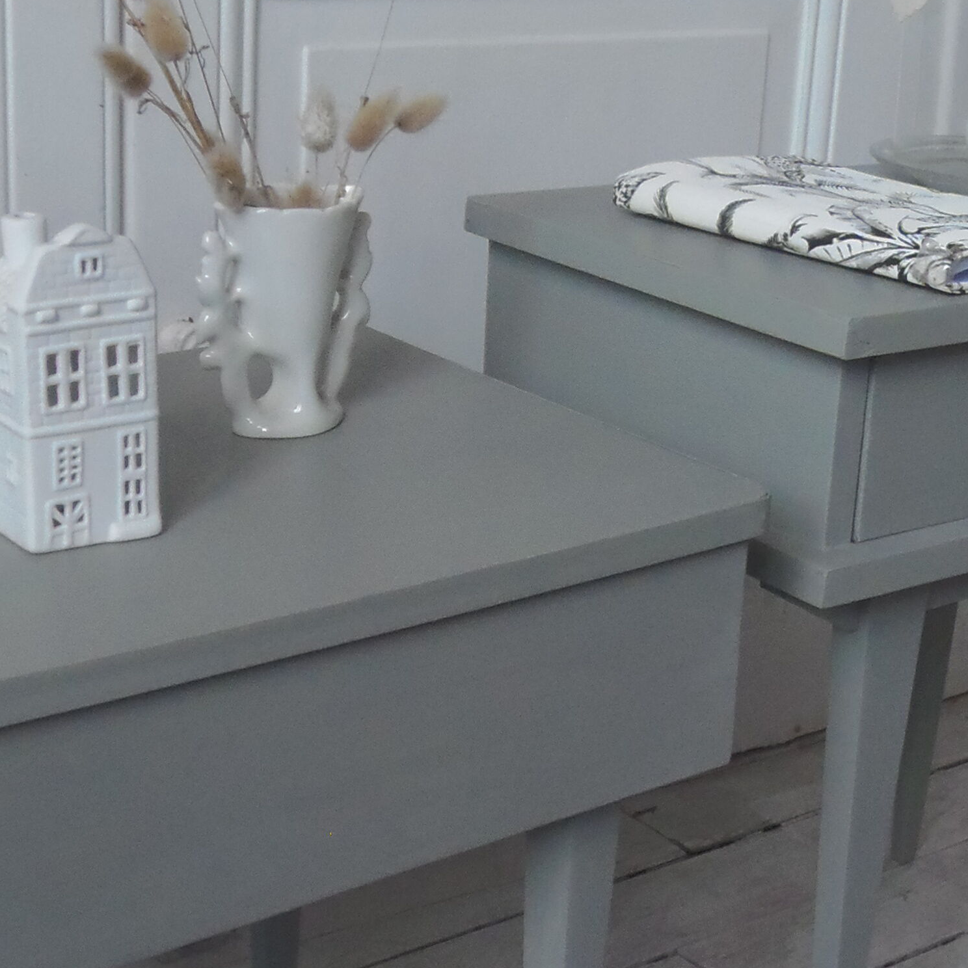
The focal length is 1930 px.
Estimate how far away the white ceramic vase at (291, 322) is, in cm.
98.0
